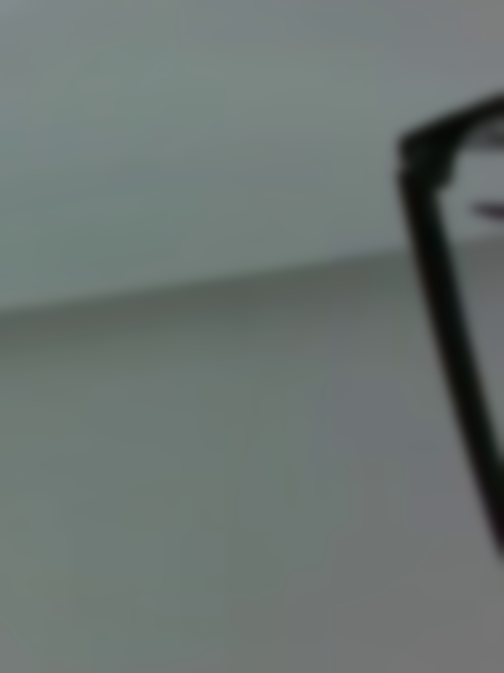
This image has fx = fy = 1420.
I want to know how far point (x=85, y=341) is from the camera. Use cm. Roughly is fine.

89

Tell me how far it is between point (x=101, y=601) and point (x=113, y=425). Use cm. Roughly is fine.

11

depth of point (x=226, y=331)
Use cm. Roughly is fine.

90

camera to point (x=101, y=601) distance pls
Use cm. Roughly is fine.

81

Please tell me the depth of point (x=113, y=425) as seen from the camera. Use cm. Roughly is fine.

87

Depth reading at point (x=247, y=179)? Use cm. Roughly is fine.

83

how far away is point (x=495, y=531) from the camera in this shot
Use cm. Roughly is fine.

81

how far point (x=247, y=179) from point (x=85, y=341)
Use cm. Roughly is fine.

15

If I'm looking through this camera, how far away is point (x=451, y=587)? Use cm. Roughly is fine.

82

